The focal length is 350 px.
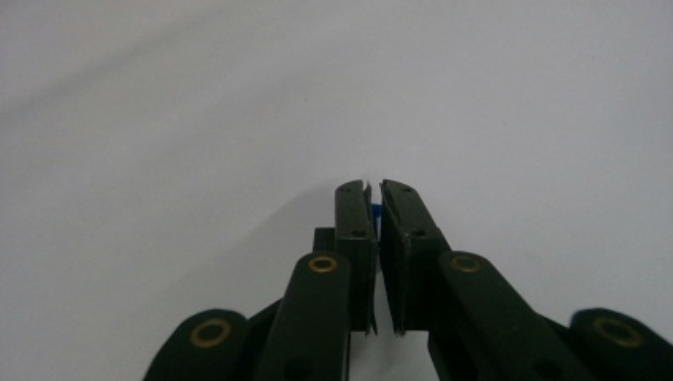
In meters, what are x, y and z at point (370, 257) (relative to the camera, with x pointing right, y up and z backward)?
(0.007, -0.015, -0.077)

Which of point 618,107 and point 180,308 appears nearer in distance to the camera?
point 180,308

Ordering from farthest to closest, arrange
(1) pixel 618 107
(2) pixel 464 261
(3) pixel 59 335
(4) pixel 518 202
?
(1) pixel 618 107, (4) pixel 518 202, (3) pixel 59 335, (2) pixel 464 261

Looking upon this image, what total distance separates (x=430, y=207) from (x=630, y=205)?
0.073 m

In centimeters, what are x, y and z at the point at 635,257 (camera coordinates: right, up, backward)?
(10.0, -2.3, -11.4)

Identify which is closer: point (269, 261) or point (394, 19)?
point (269, 261)

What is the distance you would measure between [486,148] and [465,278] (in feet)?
0.254

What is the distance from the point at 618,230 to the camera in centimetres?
11.8

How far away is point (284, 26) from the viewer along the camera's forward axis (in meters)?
0.150

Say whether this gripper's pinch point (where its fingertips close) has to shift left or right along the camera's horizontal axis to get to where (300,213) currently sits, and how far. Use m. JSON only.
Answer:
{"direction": "left", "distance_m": 0.022}

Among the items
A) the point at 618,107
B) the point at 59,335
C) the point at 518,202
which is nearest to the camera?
the point at 59,335

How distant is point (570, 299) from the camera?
0.352 feet

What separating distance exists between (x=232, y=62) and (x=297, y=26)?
34 millimetres

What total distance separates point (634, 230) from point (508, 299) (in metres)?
0.092

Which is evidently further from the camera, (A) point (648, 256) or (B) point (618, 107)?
(B) point (618, 107)

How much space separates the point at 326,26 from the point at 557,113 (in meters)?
0.104

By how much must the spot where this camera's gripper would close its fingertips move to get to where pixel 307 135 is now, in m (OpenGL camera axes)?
(-0.021, 0.028, -0.013)

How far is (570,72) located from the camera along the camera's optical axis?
0.486 feet

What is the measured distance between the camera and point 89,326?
9.6 cm

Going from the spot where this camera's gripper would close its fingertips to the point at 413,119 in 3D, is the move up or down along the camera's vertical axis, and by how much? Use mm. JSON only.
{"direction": "up", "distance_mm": 35}

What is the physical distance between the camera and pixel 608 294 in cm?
10.8

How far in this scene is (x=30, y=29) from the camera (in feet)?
0.463

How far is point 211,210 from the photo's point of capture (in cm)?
11.3

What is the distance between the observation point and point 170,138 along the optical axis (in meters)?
0.123

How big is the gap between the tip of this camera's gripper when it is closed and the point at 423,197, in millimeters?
21

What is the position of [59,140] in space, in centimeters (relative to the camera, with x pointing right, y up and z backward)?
(-9.8, 1.8, -12.0)

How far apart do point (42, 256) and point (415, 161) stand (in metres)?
0.123
